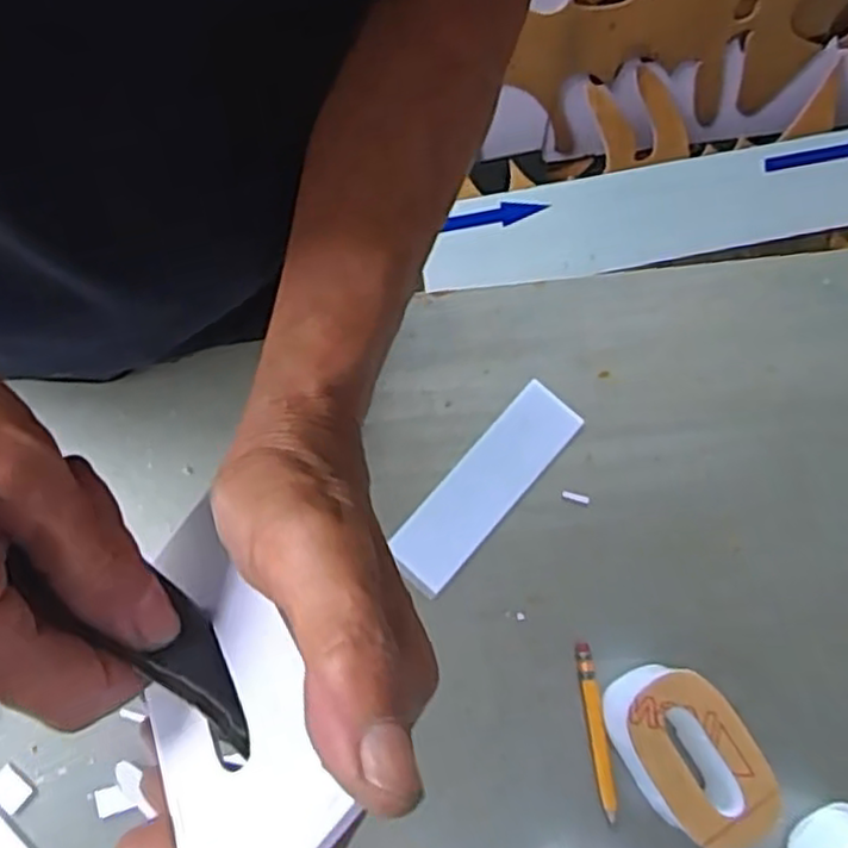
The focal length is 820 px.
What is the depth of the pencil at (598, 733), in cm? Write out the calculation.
Edges: (582, 641), (612, 825)
Actual span across the line of sight ~ 9.9 cm
Apparent span = sqrt((612 - 582)**2 + (825 - 641)**2) = 186 px
Depth = focal length * actual span / apparent span = 820 * 9.9 / 186 = 43.6 cm
